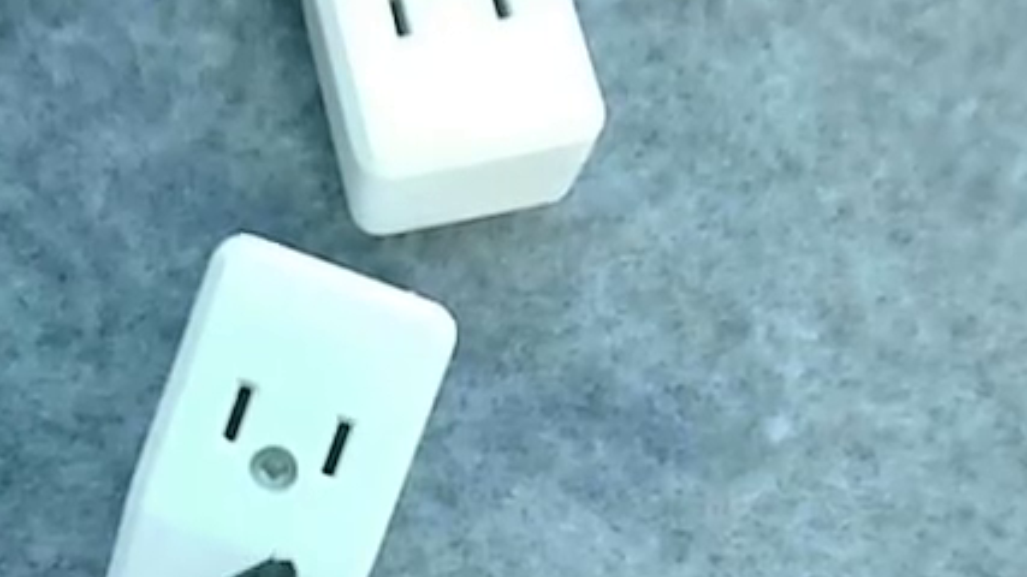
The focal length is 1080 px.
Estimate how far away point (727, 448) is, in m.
0.16
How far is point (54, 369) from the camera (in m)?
0.15
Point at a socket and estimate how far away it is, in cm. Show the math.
Location: (282, 419)
Opposite edges: (153, 422), (393, 508)
Span in pixels = √((393 − 153)² + (508 − 422)²) = 255 px
Real span ≈ 3.1 cm
Distance from the camera = focal length × real span ÷ span in pixels = 1080 × 3.1 ÷ 255 = 13.1 cm
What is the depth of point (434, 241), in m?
0.16
